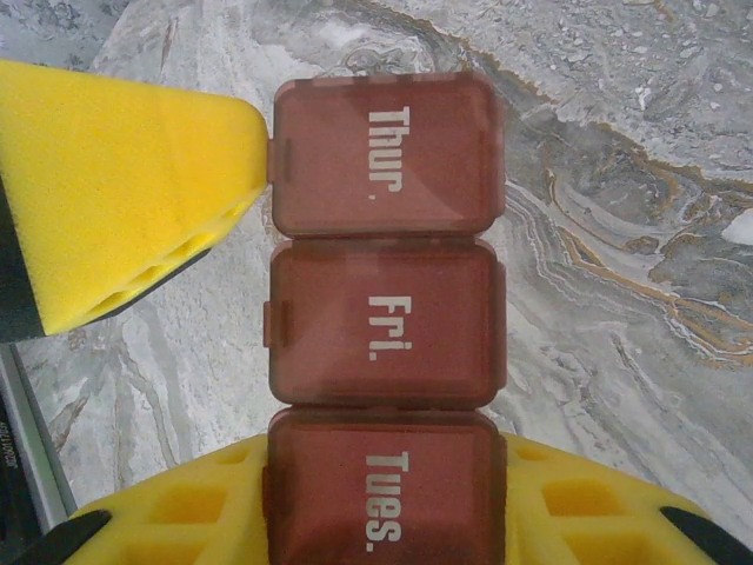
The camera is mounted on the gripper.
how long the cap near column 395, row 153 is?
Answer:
40 millimeters.
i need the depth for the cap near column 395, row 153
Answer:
77 millimeters.
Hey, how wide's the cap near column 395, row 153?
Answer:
27 millimeters.
